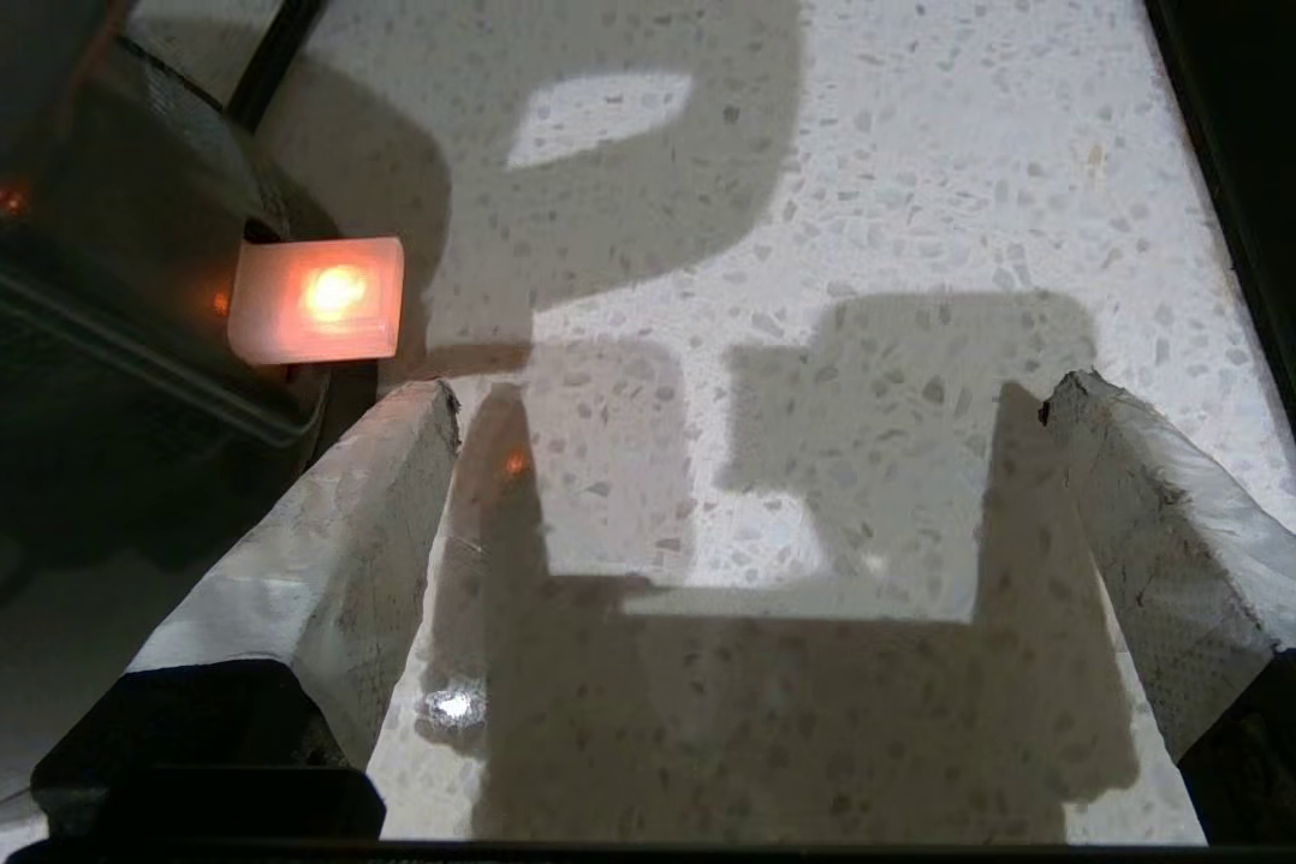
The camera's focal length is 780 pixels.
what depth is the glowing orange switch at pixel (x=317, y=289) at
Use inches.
approx. 4.5 in

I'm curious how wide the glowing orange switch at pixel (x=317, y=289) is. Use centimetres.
approx. 2.3 cm

